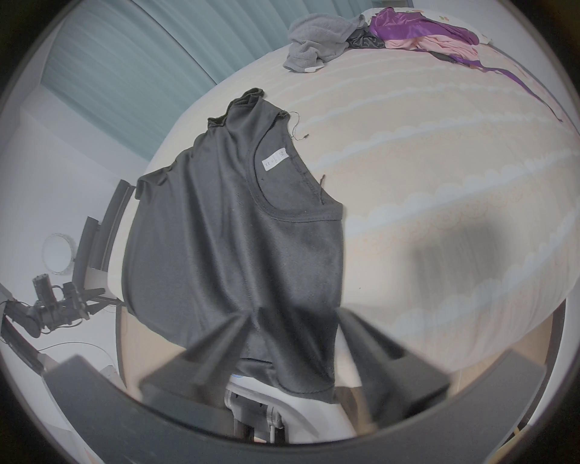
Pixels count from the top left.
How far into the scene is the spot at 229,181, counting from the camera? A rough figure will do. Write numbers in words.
nineteen centimetres
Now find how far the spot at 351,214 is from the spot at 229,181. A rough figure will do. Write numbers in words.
sixteen centimetres
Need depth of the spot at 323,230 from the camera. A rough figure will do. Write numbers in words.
twelve centimetres
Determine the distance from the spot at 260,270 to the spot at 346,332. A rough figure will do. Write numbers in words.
eight centimetres
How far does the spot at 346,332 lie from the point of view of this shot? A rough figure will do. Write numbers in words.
eight centimetres
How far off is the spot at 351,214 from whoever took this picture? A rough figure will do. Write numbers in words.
eleven centimetres
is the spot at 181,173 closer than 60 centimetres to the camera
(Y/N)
Y
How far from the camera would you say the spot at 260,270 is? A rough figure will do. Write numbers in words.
thirteen centimetres
